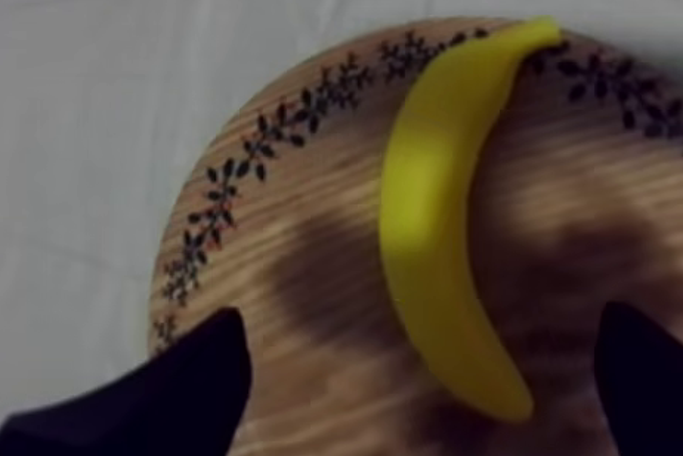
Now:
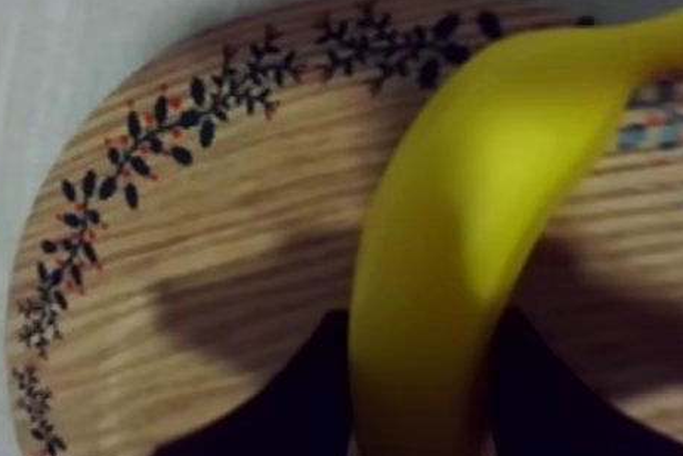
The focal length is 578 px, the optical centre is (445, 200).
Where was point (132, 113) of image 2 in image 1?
[261, 116]
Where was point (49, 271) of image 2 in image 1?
[193, 237]
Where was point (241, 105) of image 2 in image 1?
[336, 104]
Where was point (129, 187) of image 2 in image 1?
[259, 166]
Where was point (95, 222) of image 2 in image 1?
[232, 195]
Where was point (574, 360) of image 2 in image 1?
[564, 247]
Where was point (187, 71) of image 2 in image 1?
[297, 86]
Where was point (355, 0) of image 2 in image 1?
[402, 32]
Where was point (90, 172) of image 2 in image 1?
[229, 159]
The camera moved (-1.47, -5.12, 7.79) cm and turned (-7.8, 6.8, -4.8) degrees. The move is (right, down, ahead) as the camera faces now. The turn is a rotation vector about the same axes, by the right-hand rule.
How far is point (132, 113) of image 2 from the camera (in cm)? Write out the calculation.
In image 1: (261, 116)
Lens distortion: too large to triangulate
Depth by eye ~ 14.7 cm
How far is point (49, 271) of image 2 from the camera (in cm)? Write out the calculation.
In image 1: (193, 237)
Lens distortion: too large to triangulate
Depth by eye ~ 15.8 cm
